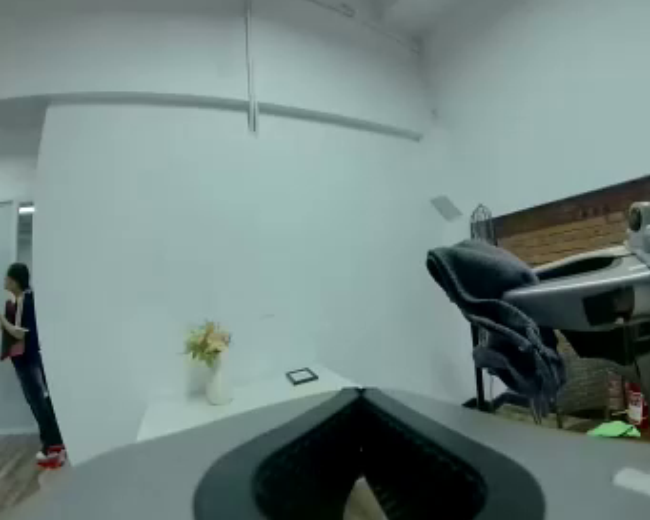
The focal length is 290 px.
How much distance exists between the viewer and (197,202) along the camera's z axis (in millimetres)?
1257

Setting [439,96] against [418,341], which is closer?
[418,341]

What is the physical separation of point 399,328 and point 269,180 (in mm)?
1125

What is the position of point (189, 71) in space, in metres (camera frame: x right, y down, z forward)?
(-0.695, -0.938, 1.237)

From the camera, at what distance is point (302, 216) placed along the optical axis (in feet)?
4.858

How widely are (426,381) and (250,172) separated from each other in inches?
64.21

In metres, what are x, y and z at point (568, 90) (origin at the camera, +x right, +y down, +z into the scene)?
(1.398, -1.002, 1.182)

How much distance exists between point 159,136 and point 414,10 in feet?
7.033

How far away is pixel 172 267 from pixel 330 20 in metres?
1.919

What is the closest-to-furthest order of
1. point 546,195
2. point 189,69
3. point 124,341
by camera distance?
point 124,341
point 189,69
point 546,195

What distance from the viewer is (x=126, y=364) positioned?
3.430 ft

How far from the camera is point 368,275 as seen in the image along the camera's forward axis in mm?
1625

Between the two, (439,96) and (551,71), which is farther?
(439,96)

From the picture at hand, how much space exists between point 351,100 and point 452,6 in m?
1.338

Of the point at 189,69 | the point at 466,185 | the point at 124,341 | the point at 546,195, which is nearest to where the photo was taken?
the point at 124,341

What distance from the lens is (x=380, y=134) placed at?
1.814 metres

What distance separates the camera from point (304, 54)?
5.082ft

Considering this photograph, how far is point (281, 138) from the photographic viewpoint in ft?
4.850

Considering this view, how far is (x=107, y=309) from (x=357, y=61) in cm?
203.7

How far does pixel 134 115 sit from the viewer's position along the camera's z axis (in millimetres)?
1154

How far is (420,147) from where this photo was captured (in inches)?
77.87

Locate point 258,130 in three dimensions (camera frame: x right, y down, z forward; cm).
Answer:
(-35.7, -67.7, 142.5)
